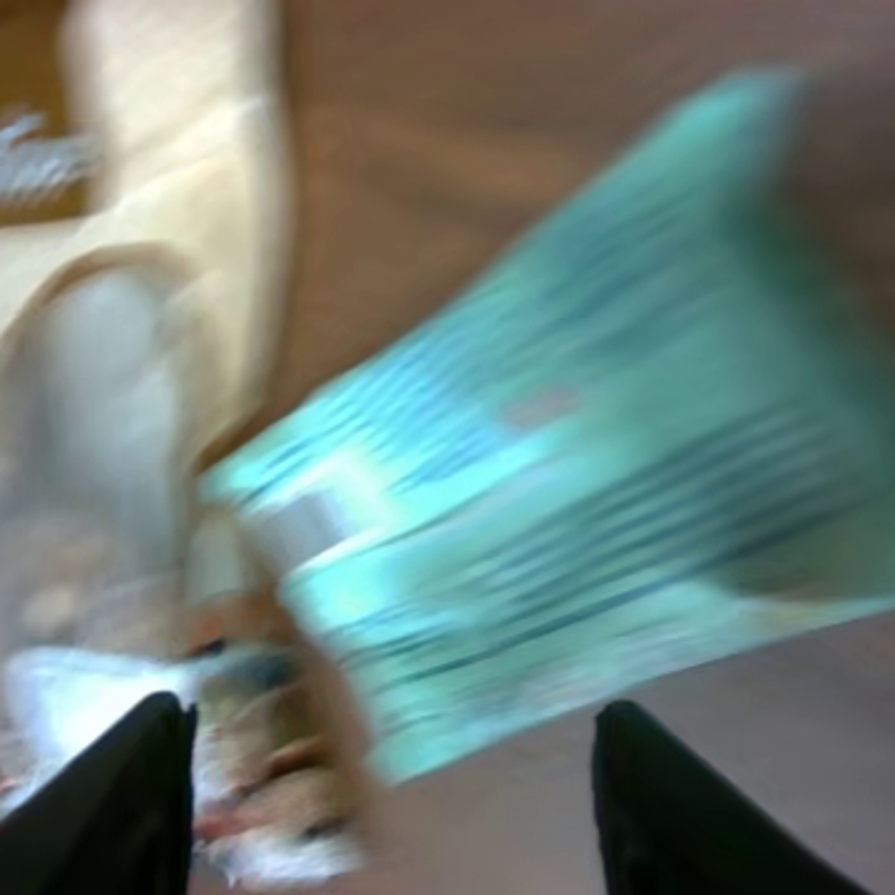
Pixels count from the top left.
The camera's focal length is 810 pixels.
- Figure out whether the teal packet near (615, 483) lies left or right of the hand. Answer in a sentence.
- To grasp the teal packet near (615, 483), the jaws have to slide right.
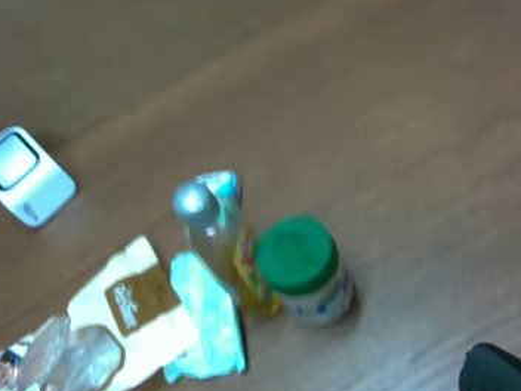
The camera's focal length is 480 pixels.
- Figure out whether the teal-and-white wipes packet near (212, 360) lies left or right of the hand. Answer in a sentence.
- To grasp the teal-and-white wipes packet near (212, 360), the jaws have to slide left.
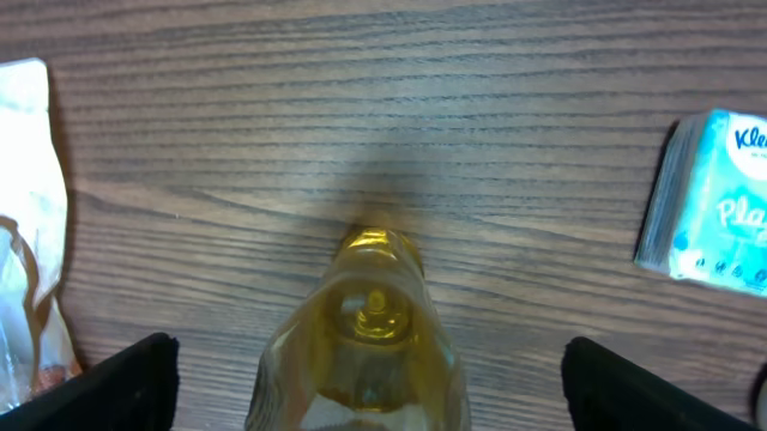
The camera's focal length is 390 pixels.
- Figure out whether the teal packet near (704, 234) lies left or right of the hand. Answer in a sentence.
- To grasp the teal packet near (704, 234), the jaws have to slide right.
